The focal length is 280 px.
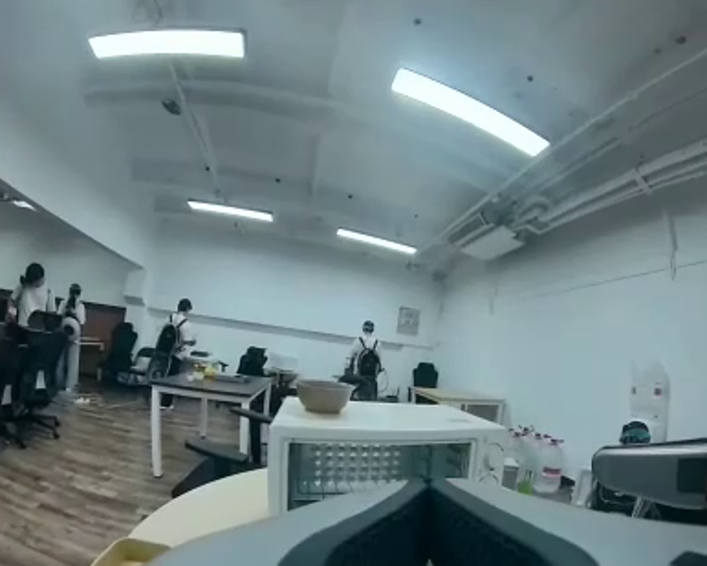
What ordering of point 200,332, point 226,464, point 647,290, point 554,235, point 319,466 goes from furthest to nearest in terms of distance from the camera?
1. point 200,332
2. point 554,235
3. point 647,290
4. point 226,464
5. point 319,466

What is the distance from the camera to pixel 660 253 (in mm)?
1566

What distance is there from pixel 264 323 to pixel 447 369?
340.0cm

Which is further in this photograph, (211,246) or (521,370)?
(211,246)

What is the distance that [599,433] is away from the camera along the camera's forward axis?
160.2cm

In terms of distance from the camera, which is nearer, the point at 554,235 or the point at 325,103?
the point at 325,103

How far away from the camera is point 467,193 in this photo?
11.588 feet

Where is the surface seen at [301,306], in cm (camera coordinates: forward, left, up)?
(503.9, 94.0, -41.0)

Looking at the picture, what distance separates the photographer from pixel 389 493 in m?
0.078

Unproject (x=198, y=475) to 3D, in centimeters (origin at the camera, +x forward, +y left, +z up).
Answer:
(104.4, 76.7, -82.7)

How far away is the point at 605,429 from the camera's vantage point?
1.566 metres

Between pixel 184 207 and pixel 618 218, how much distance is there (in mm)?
6214

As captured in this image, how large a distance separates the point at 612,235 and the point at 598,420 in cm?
194.5

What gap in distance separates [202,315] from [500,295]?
16.197ft

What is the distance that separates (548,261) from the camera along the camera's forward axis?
2.976 m

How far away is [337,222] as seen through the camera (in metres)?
4.502

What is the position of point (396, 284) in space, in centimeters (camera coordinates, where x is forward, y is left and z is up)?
(543.7, -83.6, -2.2)

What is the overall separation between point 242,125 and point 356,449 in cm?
362.2

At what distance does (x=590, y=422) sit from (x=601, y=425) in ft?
0.412

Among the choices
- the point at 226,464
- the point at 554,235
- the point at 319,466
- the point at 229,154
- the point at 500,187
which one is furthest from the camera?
the point at 229,154

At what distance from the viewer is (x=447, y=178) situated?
340.1cm

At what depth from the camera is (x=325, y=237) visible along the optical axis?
16.832ft

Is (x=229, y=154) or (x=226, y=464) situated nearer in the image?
(x=226, y=464)
